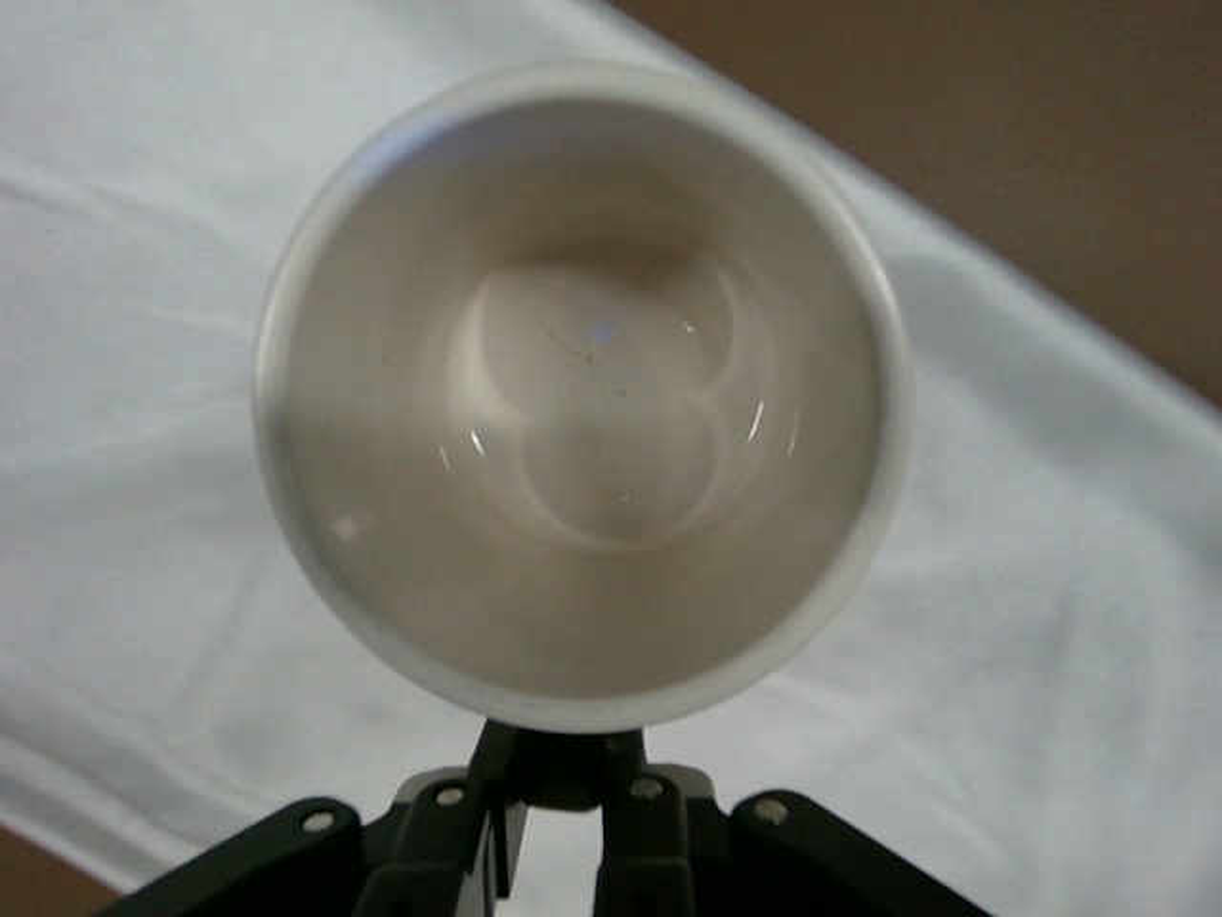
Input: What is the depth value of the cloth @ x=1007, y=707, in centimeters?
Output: The cloth @ x=1007, y=707 sits about 28.6 centimeters away.
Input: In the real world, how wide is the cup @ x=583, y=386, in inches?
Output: Close to 4.0 inches.
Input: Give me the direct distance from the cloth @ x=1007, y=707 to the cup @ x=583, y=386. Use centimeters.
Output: That's roughly 22.2 centimeters.
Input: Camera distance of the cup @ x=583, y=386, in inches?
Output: 7.2 inches from the camera.
